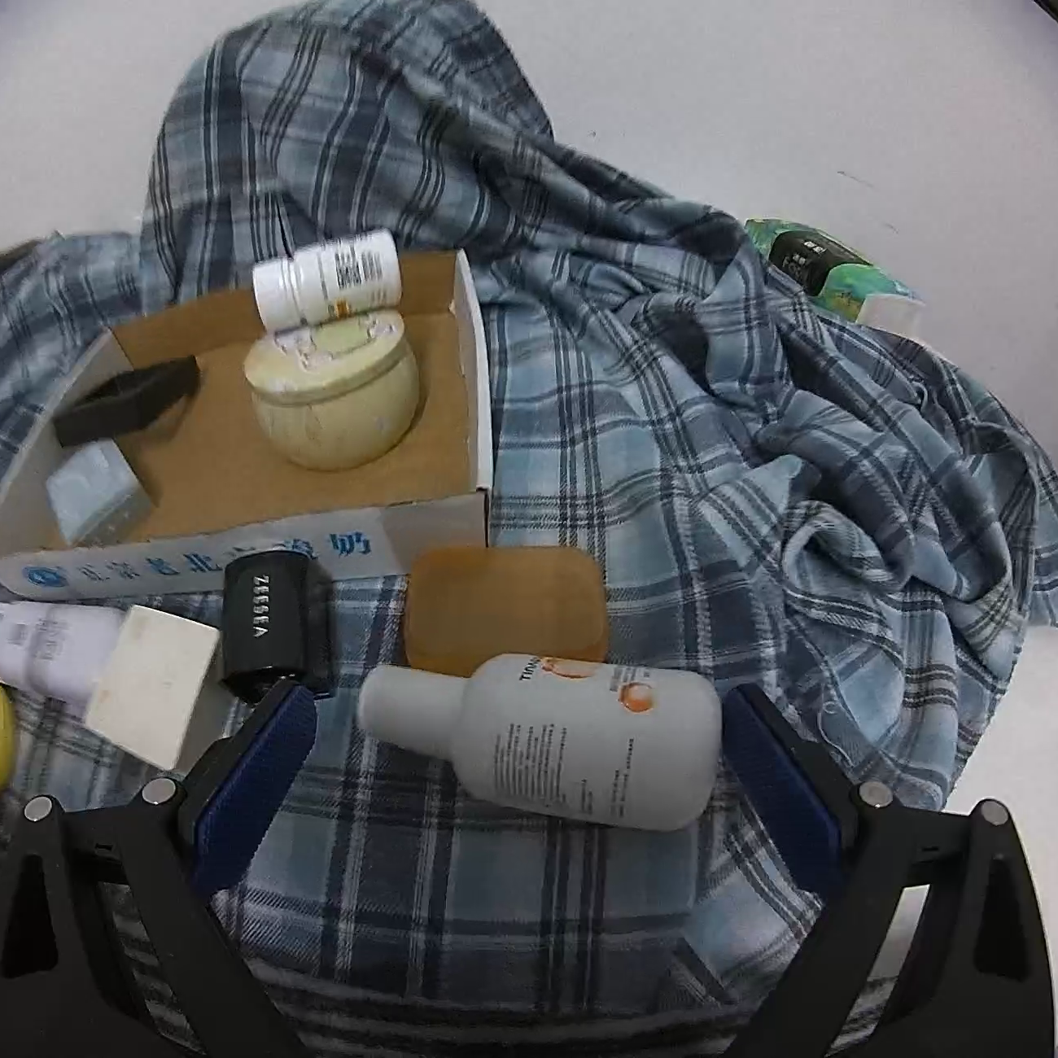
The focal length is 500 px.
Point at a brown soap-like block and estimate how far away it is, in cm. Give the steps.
Pixel: (508, 603)
Edges: (403, 613), (605, 606)
Apparent size = sqrt((605 - 403)^2 + (613 - 606)^2) = 202 px
Real size ≈ 5.9 cm
Depth = focal length * real size / apparent size = 500 * 5.9 / 202 = 14.6 cm
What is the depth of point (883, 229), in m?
0.328
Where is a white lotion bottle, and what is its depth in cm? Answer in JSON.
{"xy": [557, 733], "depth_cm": 9.7}
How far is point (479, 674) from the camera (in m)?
0.112
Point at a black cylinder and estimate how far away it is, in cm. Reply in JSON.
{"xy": [276, 627], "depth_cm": 12.7}
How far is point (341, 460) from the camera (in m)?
0.191
